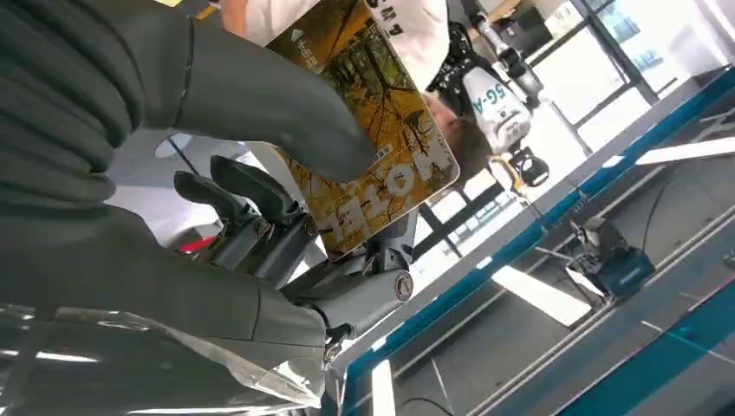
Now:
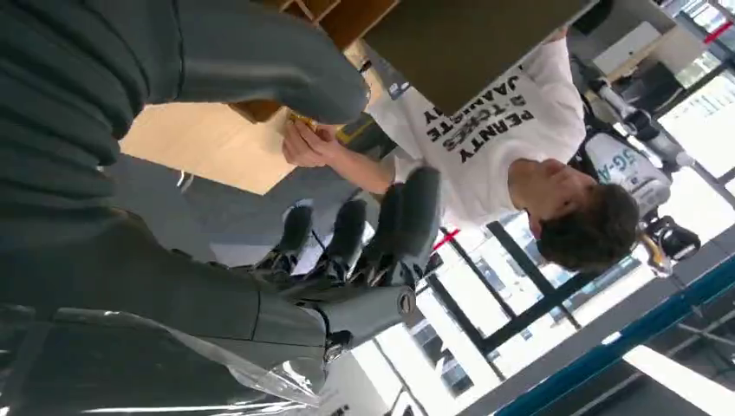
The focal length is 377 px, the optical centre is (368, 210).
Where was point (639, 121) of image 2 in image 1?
[510, 59]
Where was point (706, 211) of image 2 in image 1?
[563, 152]
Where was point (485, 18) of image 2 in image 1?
out of view
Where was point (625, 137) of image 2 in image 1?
[498, 73]
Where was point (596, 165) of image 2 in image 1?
[472, 98]
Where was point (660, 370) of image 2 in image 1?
[518, 285]
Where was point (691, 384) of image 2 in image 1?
[538, 292]
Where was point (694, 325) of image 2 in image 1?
[546, 247]
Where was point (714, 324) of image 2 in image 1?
[560, 245]
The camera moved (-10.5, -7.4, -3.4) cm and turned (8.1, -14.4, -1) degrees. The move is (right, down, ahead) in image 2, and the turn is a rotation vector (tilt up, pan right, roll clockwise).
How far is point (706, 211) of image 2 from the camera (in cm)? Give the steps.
Same point in image 1: (563, 152)
Lens distortion: small
Corrected for the turn = (563, 152) rotated by (-8.1, 14.4, 1) degrees = (702, 205)
Disparity in y = 205 - 211 = -6 px, too small to triangulate
Depth ≈ 383.6 cm
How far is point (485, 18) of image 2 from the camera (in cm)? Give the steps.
Same point in image 1: out of view, so can't triangulate
Depth ≈ 39.5 cm
